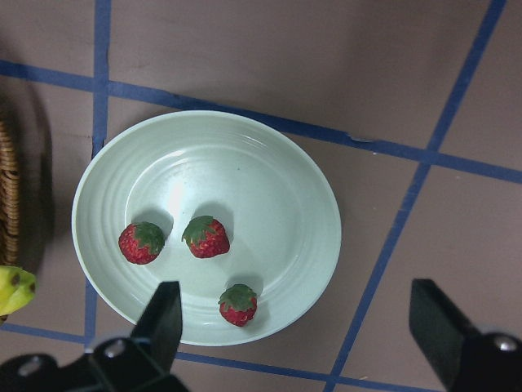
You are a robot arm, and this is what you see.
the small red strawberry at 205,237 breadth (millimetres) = 29
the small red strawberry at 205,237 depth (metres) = 0.275
